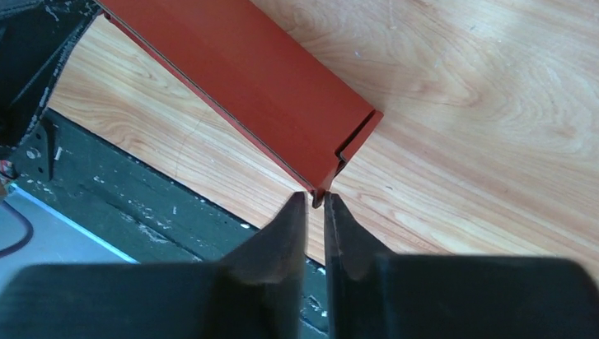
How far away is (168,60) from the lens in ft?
0.45

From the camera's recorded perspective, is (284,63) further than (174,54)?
Yes

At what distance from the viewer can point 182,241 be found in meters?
0.33

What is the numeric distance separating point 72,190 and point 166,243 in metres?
0.12

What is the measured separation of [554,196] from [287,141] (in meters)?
0.16

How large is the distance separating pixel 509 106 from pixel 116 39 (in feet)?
0.89

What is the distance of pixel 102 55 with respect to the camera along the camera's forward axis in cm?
27.9

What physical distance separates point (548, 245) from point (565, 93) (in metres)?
0.09

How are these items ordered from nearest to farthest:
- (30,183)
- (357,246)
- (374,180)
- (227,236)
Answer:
(357,246) < (374,180) < (227,236) < (30,183)

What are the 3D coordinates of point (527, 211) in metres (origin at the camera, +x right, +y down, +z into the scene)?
(0.137, 0.025, 0.205)

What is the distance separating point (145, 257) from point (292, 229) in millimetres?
309

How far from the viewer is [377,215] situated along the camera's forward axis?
24.6 centimetres

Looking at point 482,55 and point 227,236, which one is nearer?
point 482,55

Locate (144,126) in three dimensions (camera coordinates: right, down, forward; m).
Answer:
(-0.127, -0.036, 0.294)

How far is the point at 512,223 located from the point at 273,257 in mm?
190

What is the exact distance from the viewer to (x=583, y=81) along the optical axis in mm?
167

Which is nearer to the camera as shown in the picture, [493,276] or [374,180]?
[493,276]

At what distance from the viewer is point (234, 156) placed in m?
0.27

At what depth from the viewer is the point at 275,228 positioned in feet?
0.34

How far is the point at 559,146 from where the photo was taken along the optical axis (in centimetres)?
18.3

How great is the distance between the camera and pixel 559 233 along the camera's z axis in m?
0.20

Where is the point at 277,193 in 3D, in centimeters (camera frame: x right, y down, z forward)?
(-1.7, 1.8, 27.1)

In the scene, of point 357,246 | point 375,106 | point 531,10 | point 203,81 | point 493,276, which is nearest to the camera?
point 493,276
